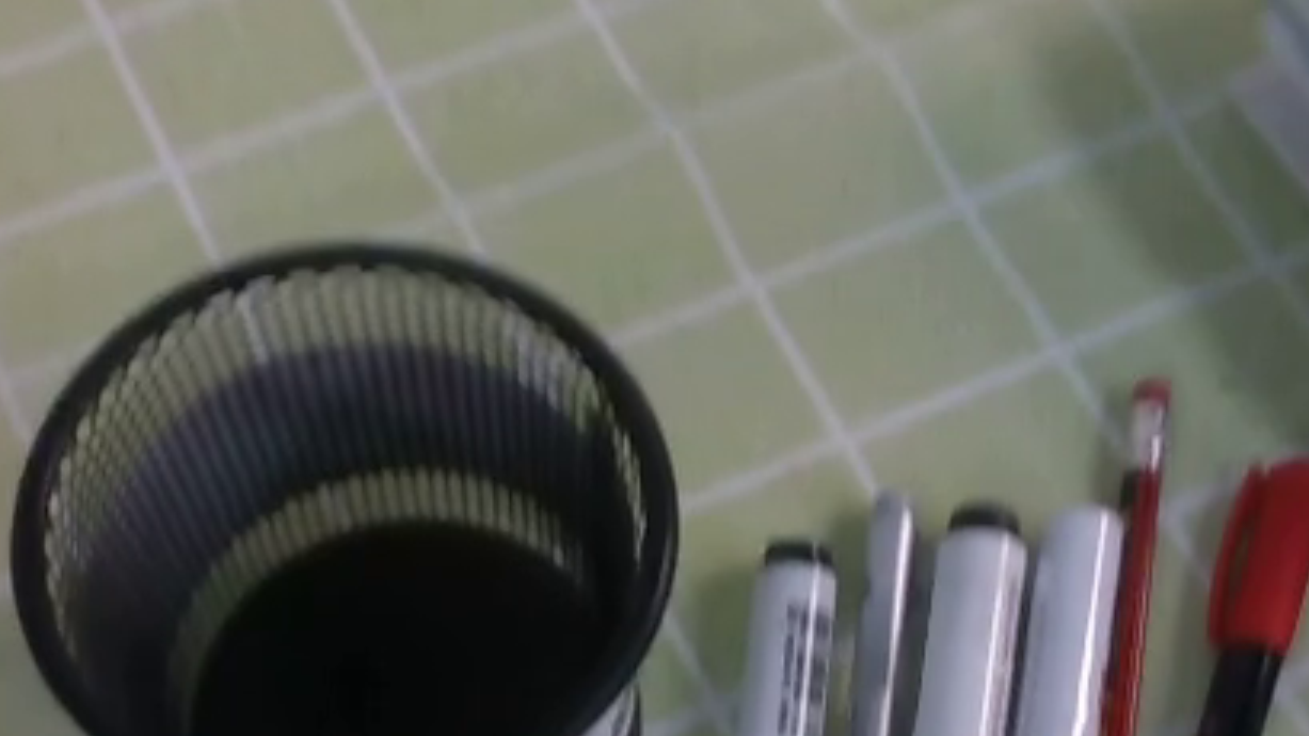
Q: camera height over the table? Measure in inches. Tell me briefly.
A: The camera is at 13.3 inches.
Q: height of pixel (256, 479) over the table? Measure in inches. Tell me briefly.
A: It's 2.0 inches up.
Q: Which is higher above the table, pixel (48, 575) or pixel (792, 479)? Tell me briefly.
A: Pixel (48, 575) is higher.
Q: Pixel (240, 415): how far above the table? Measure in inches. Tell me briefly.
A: It's 2.7 inches up.
